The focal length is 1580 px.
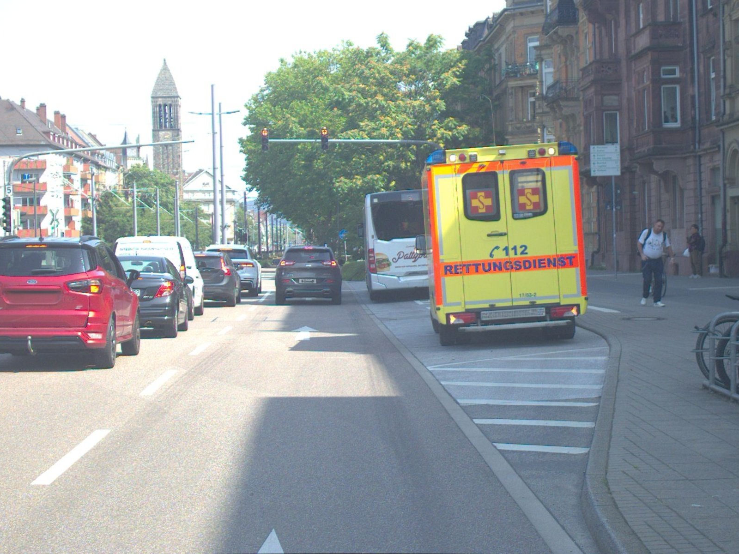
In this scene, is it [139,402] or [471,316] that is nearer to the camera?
[139,402]

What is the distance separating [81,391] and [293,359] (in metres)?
4.76

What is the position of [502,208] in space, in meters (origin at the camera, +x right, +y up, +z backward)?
(1.84, 0.94, -21.83)

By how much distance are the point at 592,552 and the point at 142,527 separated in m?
2.40

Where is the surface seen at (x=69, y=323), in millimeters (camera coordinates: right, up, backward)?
(-3530, -548, -18585)

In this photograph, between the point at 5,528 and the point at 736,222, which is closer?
the point at 5,528

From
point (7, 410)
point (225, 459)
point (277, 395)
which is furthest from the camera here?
point (277, 395)

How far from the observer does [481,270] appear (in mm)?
21707

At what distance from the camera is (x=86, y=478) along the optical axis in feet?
33.6

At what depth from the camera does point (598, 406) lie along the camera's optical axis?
14.2m

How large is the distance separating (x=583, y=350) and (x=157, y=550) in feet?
43.8

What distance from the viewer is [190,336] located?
26.4m

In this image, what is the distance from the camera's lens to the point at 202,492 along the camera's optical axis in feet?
31.9

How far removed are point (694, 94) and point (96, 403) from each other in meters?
42.0

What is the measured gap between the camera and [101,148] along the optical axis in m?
59.9

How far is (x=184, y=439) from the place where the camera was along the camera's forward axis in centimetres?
1240

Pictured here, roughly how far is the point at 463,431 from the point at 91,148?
48727mm

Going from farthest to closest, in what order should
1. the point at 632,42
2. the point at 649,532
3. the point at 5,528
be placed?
1. the point at 632,42
2. the point at 5,528
3. the point at 649,532

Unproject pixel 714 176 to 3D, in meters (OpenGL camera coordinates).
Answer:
(11.50, 3.33, -52.96)

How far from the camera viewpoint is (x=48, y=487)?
9920 mm

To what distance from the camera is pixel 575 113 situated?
255ft

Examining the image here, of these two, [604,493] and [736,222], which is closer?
[604,493]

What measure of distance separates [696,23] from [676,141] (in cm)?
403
